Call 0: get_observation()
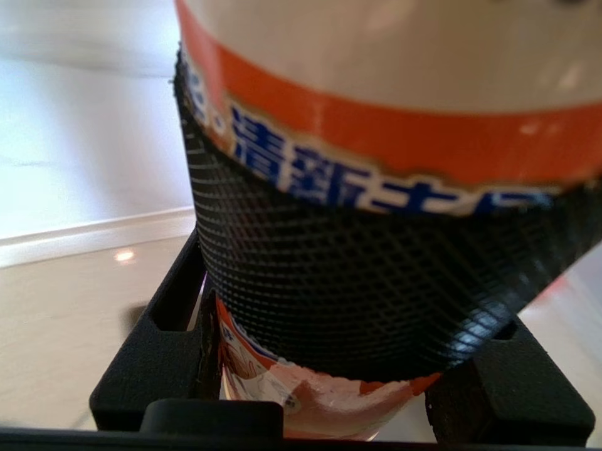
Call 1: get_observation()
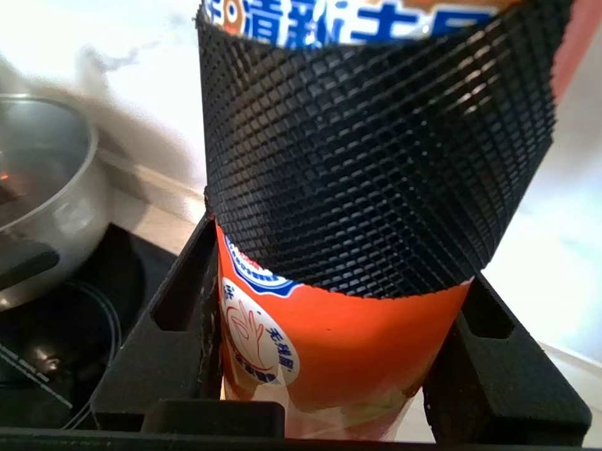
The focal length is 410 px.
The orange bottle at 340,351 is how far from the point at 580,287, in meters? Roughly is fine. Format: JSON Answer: {"estimate_m": 0.36}
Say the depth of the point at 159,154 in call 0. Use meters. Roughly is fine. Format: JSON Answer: {"estimate_m": 0.47}
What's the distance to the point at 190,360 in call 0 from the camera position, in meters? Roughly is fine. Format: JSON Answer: {"estimate_m": 0.08}
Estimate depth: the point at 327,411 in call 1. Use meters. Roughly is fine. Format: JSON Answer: {"estimate_m": 0.09}
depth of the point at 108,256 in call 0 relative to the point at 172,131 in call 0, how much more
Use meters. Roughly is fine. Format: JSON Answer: {"estimate_m": 0.10}
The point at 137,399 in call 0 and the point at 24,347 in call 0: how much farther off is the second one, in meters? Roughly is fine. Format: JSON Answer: {"estimate_m": 0.39}
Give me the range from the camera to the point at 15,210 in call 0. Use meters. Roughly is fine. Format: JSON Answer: {"estimate_m": 0.46}
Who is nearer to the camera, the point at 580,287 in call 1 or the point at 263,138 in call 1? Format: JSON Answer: {"estimate": "point at 263,138 in call 1"}
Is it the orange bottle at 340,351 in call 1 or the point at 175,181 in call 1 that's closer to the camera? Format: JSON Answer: {"estimate": "orange bottle at 340,351 in call 1"}
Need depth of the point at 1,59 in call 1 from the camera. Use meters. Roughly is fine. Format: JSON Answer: {"estimate_m": 0.52}
